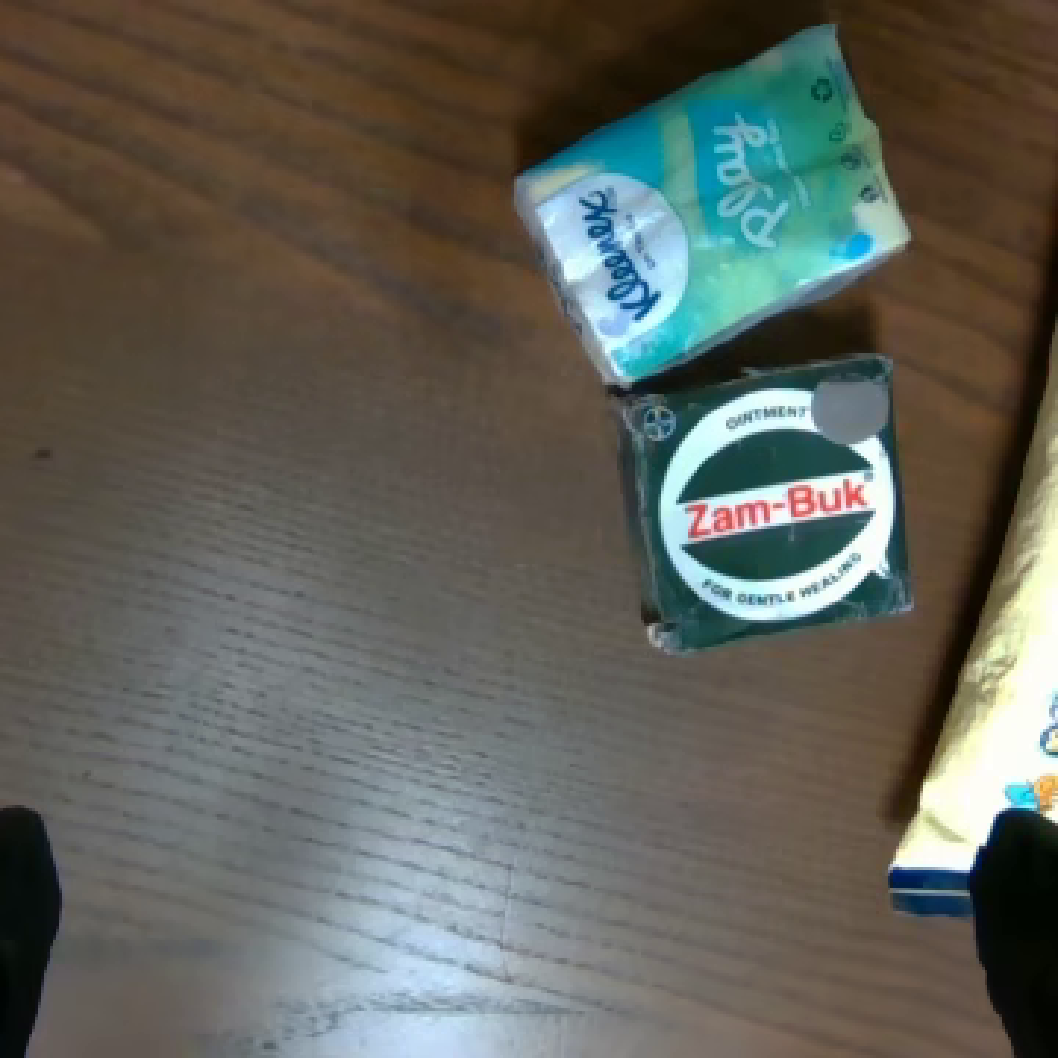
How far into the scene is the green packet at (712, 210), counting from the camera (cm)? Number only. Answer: 20.3
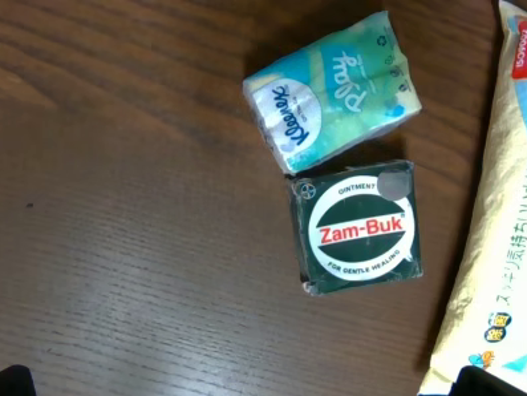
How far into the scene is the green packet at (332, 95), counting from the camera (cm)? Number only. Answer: 20.3
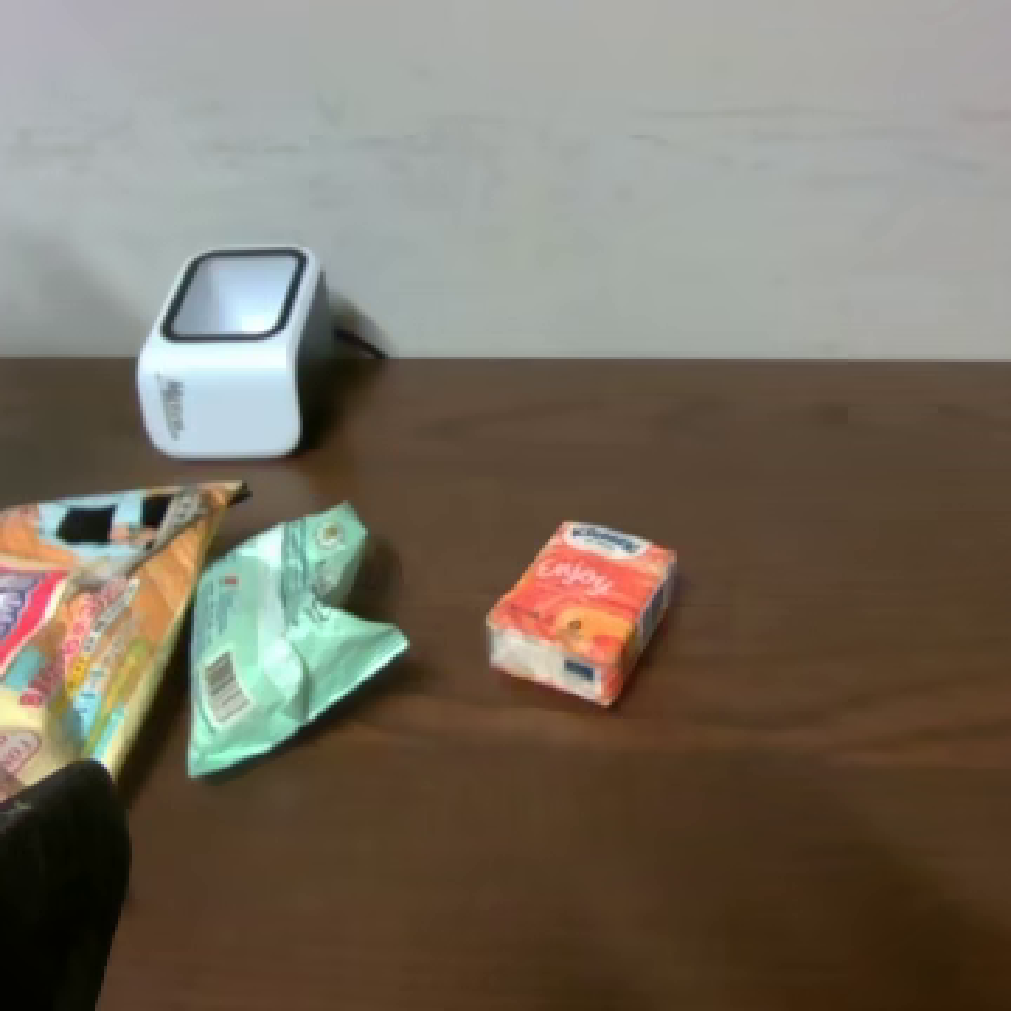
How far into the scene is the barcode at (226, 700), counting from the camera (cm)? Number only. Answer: 30.9
